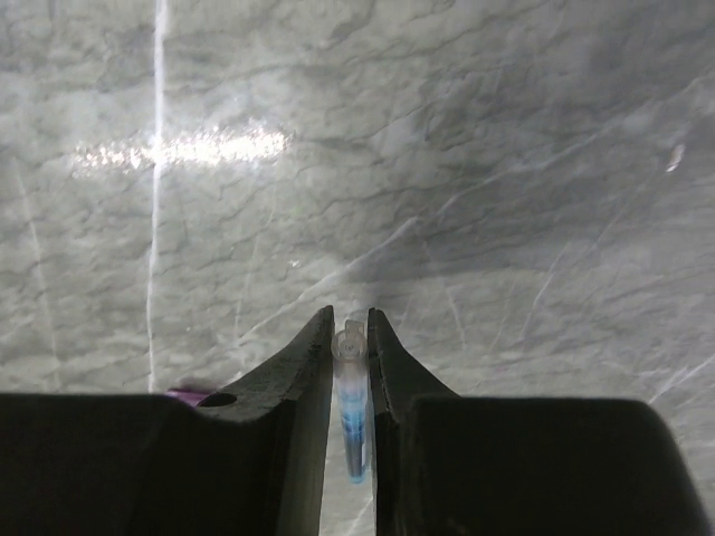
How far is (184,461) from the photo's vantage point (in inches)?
1.51

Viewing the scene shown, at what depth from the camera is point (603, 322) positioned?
0.177m

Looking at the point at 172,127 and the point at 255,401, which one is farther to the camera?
the point at 172,127

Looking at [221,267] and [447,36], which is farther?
[221,267]

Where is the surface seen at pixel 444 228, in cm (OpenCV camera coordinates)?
(2.7, -1.3, 15.1)

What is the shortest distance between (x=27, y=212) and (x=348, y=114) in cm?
11.4

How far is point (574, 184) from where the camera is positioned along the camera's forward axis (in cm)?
14.1

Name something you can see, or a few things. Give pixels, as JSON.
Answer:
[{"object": "pen", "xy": [354, 417]}]

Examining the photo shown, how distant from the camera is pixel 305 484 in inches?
3.30

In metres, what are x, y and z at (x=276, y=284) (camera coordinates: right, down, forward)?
(-0.033, 0.007, 0.165)

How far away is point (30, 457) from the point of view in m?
0.032

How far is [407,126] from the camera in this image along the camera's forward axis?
130 millimetres

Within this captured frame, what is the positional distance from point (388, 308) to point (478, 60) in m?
0.093

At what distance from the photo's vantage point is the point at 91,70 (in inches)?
4.74

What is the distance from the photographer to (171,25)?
0.114m

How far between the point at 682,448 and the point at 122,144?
0.296 metres

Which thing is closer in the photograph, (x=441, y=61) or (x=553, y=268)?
(x=441, y=61)

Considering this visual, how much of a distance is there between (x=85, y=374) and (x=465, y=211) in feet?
0.588
